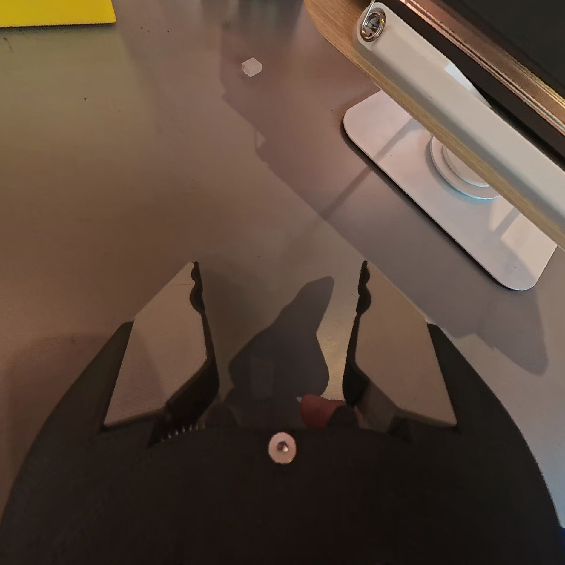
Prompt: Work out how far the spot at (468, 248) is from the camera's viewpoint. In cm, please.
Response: It's 20.5 cm away.

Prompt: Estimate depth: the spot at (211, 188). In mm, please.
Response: 177 mm.

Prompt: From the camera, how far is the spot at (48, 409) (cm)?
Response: Approximately 11.9 cm.

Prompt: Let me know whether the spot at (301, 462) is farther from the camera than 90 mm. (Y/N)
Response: N

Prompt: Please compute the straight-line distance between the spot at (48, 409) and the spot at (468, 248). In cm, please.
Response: Straight line: 30.2 cm.

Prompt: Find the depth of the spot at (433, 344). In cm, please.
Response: I'd say 8.0 cm.

